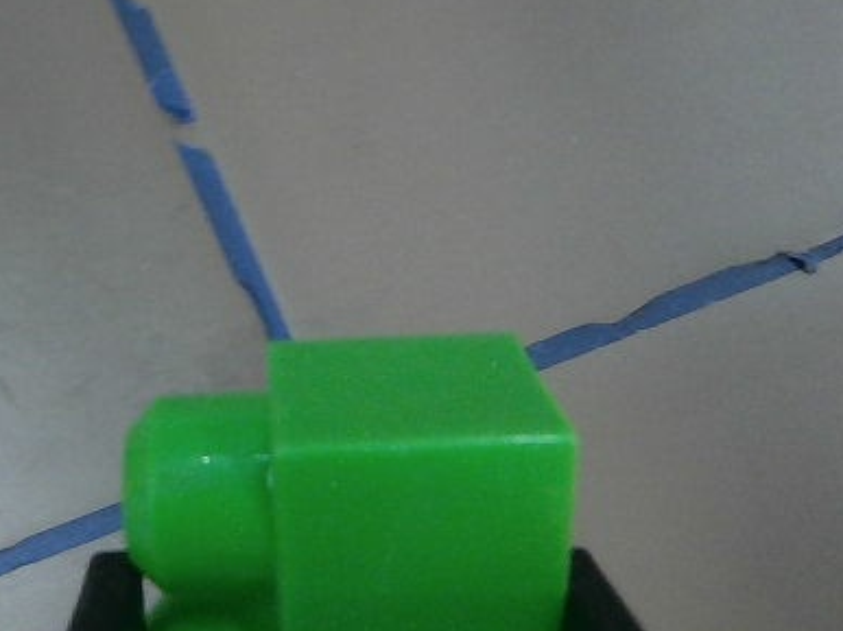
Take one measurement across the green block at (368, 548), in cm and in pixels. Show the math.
Physical size ≈ 5.8 cm
Edges: (129, 548), (568, 548)
Size in pixels = 568 − 129 = 439 px
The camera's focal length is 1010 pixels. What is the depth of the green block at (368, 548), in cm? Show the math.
Distance = focal length × physical size / size in pixels = 1010 × 5.8 / 439 = 13.3 cm
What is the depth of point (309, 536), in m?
0.129
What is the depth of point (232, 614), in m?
0.141
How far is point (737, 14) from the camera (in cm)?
33.0
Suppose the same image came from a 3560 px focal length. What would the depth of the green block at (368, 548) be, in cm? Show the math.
Distance = focal length × physical size / size in pixels = 3560 × 5.8 / 439 = 47.0 cm
